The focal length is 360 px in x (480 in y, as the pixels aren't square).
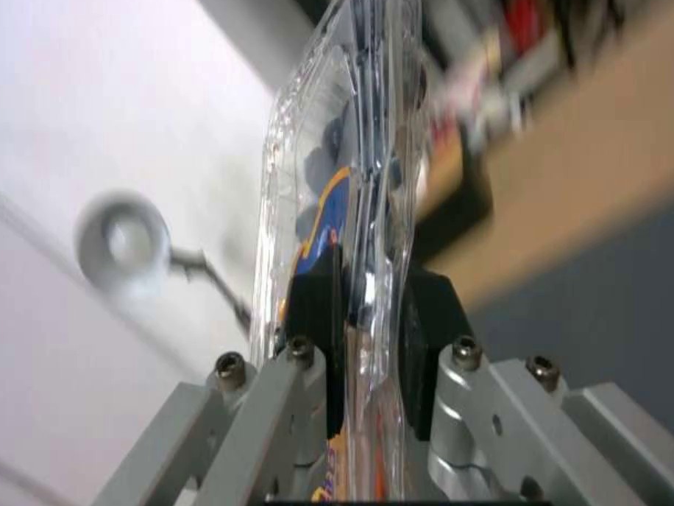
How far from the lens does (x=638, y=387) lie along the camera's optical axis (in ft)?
0.915

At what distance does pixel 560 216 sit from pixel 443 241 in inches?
5.85

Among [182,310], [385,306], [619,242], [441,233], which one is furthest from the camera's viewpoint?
[182,310]

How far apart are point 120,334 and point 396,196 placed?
1255mm

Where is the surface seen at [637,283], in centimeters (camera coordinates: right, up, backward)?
(27.3, -2.1, -32.3)

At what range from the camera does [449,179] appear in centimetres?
54.3

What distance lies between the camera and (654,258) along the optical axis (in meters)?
0.324

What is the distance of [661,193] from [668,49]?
0.205 metres

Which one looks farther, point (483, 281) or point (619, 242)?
point (483, 281)

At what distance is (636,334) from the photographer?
301mm

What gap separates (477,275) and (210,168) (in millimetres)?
606

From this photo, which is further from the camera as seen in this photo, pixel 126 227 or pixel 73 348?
pixel 73 348

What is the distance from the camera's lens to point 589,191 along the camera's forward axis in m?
0.426

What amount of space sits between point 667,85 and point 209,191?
802mm

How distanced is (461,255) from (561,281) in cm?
17.6

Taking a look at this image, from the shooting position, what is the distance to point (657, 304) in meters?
0.301

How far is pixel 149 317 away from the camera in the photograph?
3.570 feet

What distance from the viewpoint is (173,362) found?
3.848ft

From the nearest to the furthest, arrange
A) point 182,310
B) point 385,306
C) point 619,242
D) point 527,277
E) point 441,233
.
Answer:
point 385,306 < point 619,242 < point 527,277 < point 441,233 < point 182,310

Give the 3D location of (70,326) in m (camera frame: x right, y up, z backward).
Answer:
(-0.836, -0.174, -1.101)

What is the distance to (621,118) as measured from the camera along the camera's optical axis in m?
0.450

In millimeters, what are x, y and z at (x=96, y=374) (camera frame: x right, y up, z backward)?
(-790, -300, -1155)

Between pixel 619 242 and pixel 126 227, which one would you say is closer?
pixel 619 242
